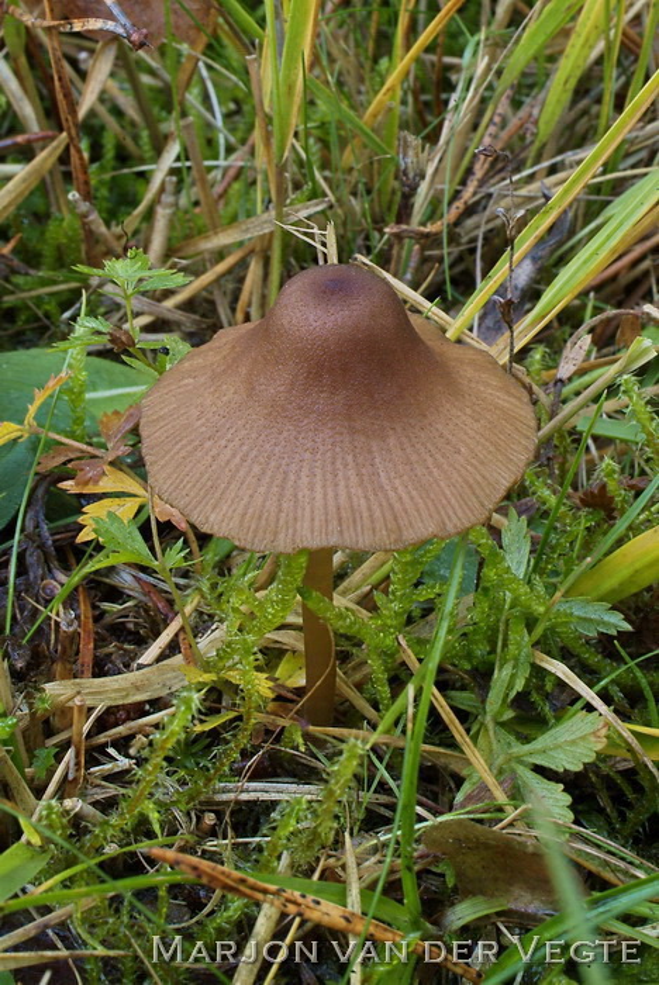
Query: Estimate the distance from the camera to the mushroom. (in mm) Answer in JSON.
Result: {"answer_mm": 111}
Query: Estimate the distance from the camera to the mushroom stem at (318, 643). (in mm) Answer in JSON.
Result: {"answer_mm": 126}
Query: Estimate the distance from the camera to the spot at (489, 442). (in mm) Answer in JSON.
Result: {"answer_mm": 115}
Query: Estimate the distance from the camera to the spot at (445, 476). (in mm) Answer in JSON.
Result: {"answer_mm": 111}
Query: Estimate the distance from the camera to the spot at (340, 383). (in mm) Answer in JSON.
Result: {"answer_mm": 113}
